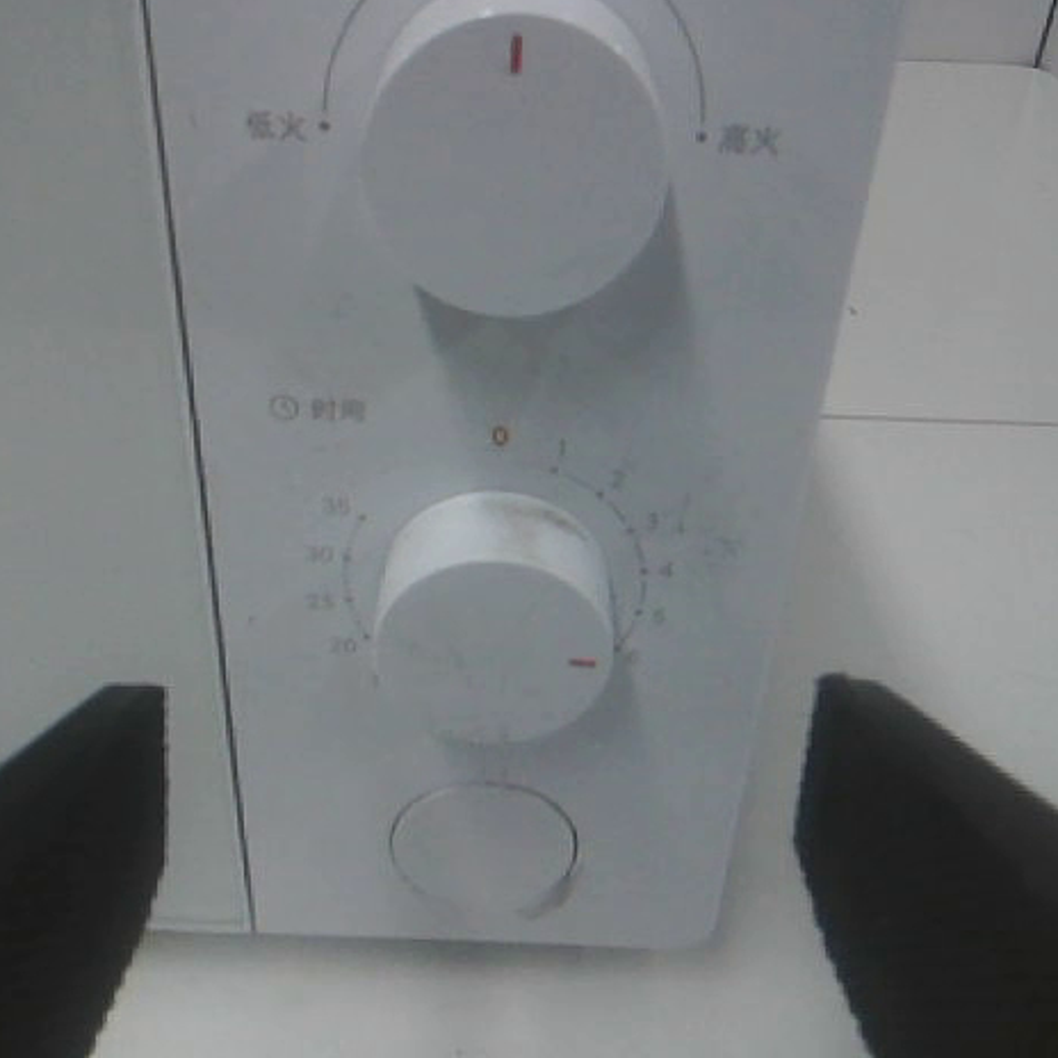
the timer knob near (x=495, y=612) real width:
36 millimetres.
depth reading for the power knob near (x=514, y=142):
136 millimetres.
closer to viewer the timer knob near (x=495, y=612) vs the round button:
The timer knob.
